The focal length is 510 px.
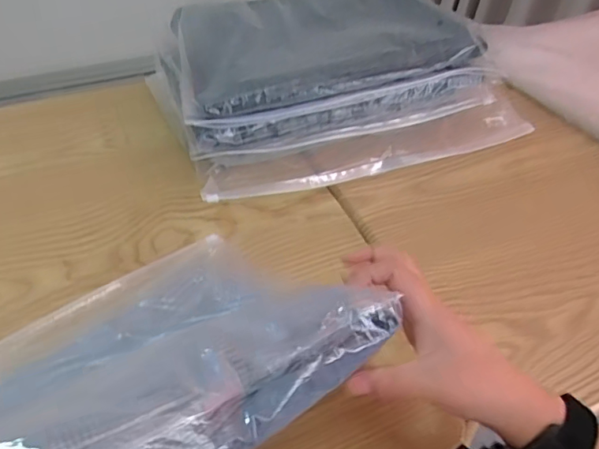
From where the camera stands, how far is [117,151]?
1.984 feet

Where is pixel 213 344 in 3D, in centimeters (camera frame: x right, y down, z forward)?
(-4.9, 6.7, 28.8)

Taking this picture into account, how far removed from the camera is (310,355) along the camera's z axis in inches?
11.73

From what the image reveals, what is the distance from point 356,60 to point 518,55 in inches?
18.08

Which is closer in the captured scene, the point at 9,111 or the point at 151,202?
the point at 151,202

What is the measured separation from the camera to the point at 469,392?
1.082 feet

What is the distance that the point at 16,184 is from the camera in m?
0.551

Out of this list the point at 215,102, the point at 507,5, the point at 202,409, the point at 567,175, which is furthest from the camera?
the point at 507,5

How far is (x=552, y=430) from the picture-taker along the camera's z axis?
0.332 meters

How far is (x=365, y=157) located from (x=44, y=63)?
2.040 m

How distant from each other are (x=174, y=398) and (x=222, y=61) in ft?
1.393

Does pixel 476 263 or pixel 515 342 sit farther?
pixel 476 263

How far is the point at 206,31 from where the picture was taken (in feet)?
1.999

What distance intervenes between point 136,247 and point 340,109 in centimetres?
27.4

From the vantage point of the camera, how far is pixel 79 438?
22.7 cm

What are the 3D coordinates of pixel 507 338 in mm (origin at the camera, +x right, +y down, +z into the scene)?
(186, 102, 480)

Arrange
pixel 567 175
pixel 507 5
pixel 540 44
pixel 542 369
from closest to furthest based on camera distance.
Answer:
pixel 542 369 < pixel 567 175 < pixel 540 44 < pixel 507 5

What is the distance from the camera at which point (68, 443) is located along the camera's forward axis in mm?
224

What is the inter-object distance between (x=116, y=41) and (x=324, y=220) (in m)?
2.038

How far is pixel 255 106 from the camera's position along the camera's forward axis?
54.4 centimetres

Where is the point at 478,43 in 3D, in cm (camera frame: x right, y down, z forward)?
(20.5, -20.9, 60.4)
